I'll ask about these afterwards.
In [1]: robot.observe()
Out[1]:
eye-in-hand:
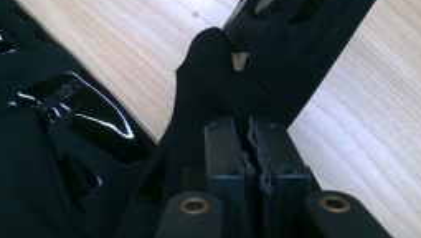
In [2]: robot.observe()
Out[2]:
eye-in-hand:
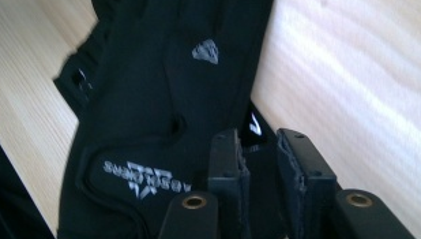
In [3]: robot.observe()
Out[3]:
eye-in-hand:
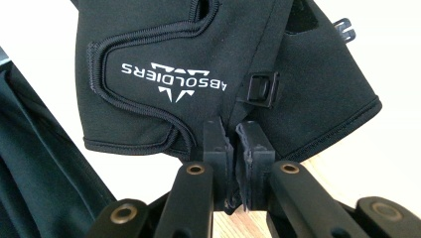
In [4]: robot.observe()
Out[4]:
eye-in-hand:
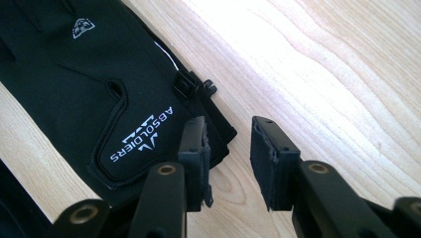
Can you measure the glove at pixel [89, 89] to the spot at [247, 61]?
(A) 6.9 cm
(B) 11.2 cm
(B)
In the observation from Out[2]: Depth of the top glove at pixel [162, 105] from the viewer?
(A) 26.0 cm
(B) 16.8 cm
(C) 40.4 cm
(B)
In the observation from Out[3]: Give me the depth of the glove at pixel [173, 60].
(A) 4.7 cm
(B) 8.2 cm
(B)
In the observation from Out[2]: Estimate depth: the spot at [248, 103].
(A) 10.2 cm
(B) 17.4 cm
(B)
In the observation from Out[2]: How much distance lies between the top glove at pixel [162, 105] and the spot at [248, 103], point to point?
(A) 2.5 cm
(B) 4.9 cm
(B)
